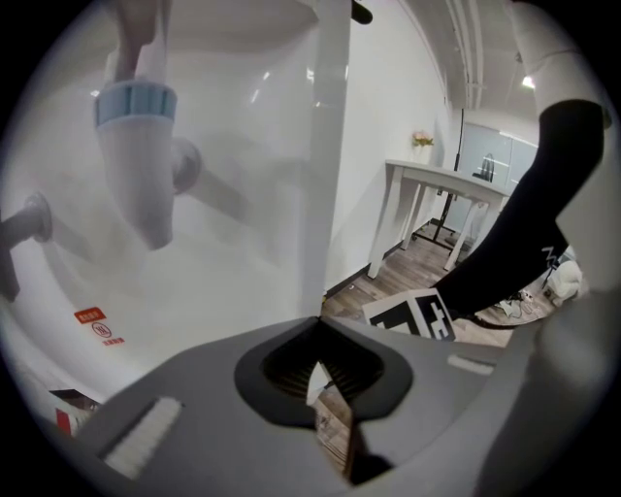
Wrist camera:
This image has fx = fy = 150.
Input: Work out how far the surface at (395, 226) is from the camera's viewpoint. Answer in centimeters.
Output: 106.3 centimeters.
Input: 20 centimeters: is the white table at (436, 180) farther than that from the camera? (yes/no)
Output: Yes.
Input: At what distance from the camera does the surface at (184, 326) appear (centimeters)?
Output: 8.9 centimeters.
